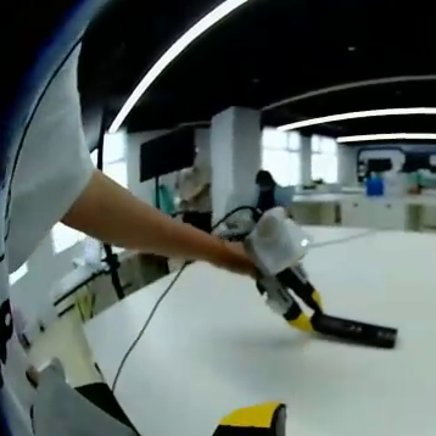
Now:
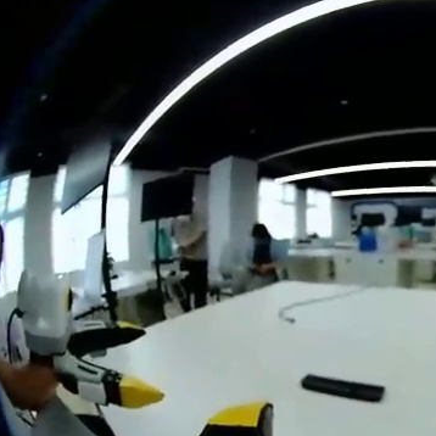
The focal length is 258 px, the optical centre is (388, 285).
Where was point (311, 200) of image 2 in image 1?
[316, 147]
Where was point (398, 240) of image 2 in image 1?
[406, 186]
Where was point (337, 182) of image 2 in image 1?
[343, 128]
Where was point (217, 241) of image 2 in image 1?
[221, 192]
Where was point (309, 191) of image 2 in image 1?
[314, 138]
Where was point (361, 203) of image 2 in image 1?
[367, 149]
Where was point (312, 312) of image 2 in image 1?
[320, 256]
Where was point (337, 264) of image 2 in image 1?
[344, 209]
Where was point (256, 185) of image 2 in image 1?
[259, 134]
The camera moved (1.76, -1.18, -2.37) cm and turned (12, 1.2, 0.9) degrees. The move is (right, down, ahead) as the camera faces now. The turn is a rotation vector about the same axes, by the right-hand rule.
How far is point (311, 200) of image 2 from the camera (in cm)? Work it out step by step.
In image 1: (316, 147)
Lens distortion: too large to triangulate
Estimated depth ≈ 522.4 cm
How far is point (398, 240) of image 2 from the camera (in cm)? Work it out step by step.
In image 1: (406, 186)
Lens distortion: too large to triangulate
Estimated depth ≈ 363.4 cm
